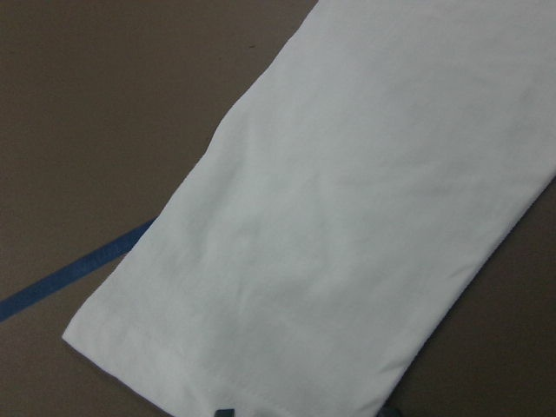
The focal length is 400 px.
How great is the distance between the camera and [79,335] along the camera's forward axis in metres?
0.18

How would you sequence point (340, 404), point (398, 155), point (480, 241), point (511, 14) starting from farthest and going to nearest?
point (511, 14), point (398, 155), point (480, 241), point (340, 404)

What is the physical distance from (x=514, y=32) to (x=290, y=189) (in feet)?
0.53

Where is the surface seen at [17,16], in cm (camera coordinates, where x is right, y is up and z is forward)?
(-18.4, 13.8, 28.3)

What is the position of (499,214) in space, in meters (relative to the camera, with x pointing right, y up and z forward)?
(0.100, -0.001, 0.184)

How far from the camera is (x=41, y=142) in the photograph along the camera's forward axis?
0.758 feet

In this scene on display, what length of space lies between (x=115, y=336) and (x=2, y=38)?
0.23 m

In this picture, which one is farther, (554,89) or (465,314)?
(554,89)

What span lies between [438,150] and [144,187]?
0.15 metres

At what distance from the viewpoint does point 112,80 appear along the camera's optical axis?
0.25 metres

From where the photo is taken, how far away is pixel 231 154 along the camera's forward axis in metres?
0.21

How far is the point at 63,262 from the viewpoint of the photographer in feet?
0.65

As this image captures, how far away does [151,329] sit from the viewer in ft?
0.58

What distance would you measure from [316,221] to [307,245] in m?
0.01

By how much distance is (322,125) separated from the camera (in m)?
0.21

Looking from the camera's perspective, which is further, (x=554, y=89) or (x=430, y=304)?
(x=554, y=89)

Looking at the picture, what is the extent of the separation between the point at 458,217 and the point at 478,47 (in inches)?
4.28

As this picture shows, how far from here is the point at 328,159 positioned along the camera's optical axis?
0.21 meters

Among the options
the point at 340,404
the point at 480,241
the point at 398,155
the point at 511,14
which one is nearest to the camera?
the point at 340,404

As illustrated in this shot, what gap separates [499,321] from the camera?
0.540ft

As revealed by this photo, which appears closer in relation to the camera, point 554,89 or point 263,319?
point 263,319

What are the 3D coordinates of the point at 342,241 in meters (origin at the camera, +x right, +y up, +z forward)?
(0.030, -0.014, 0.186)

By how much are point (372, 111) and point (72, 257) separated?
17.0 cm
